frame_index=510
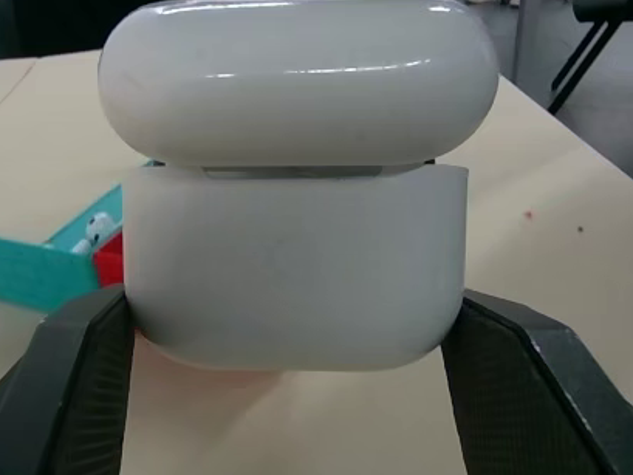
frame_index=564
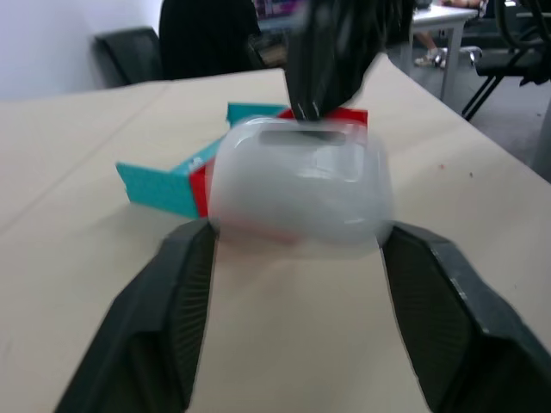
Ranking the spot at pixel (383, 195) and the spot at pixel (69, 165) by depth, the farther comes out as the spot at pixel (69, 165).
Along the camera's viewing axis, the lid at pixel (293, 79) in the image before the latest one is 8 centimeters out.
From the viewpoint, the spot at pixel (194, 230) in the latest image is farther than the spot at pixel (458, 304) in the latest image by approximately 3 centimeters.
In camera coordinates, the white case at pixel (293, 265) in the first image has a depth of 8 centimeters.
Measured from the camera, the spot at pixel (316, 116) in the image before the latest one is 8 centimeters away.
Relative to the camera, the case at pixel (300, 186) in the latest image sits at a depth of 9 centimeters.
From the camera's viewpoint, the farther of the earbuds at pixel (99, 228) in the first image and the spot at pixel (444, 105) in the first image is the earbuds at pixel (99, 228) in the first image.
